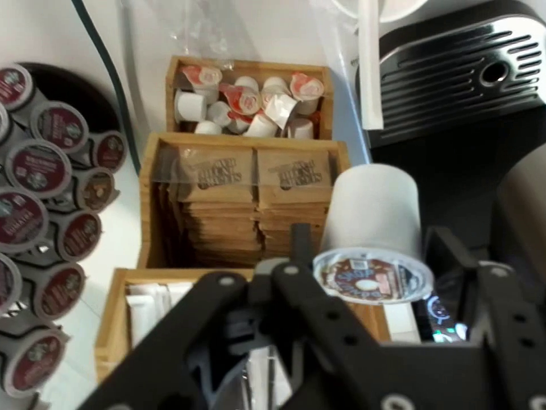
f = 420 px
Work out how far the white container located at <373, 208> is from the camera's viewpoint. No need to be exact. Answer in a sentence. That's 16 cm.
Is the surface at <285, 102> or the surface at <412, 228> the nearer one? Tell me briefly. The surface at <412, 228>.
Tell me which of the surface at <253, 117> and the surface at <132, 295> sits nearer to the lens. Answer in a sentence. It's the surface at <132, 295>.
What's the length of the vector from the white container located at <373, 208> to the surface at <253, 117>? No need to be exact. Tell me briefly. ~32 cm
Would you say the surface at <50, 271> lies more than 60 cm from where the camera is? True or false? false
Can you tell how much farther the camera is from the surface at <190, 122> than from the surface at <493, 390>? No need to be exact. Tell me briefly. by 36 cm
